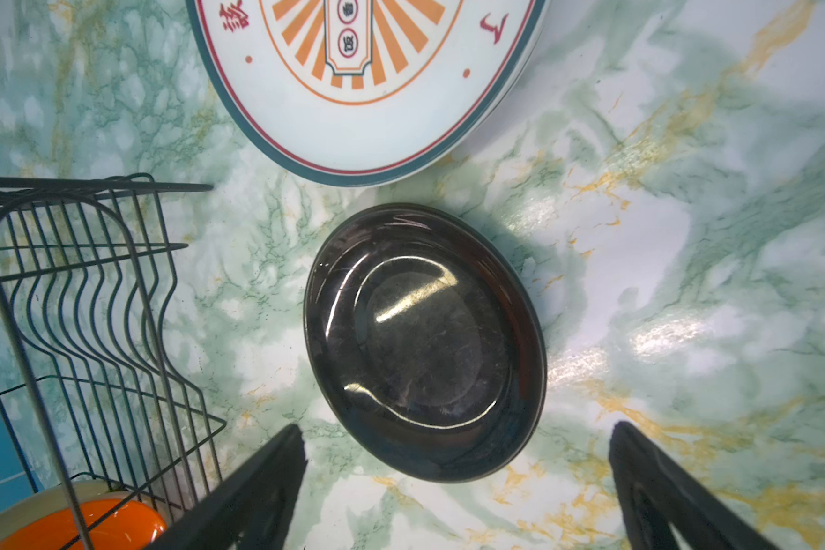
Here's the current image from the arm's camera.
(1) Tell me if the small plate at [357, 78] is further right than the fingers. Answer yes or no.
Solution: No.
(2) Tell me if the orange plate at [135, 523] is further right than the fingers. Answer yes or no.
Solution: No.
(3) Tell me if the glossy black plate at [426, 338] is further right than the fingers. Answer yes or no.
Solution: No.
